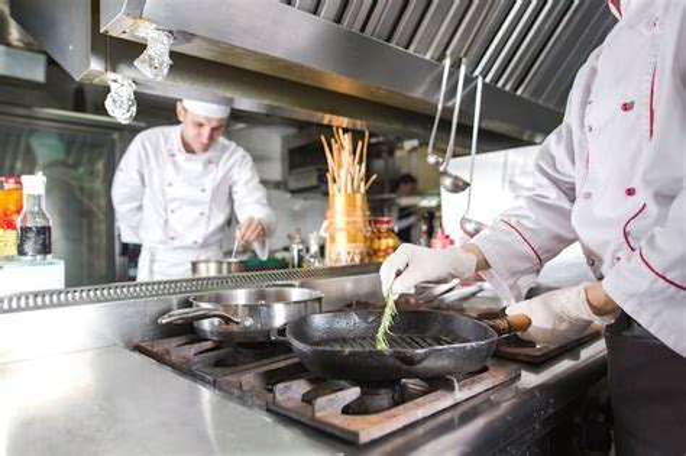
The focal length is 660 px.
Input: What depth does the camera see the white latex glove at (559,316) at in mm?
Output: Its depth is about 1127 mm.
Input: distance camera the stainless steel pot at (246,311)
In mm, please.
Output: About 1087 mm from the camera.
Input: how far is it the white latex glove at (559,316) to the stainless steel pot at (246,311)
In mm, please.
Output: Just about 528 mm.
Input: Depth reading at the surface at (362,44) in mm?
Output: Maybe 1377 mm.
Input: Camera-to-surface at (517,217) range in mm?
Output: Roughly 1334 mm from the viewpoint.
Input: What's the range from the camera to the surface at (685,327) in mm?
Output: I'd estimate 942 mm.
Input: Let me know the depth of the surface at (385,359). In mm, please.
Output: 847 mm, roughly.
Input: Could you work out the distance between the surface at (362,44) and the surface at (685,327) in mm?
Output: It's about 815 mm.
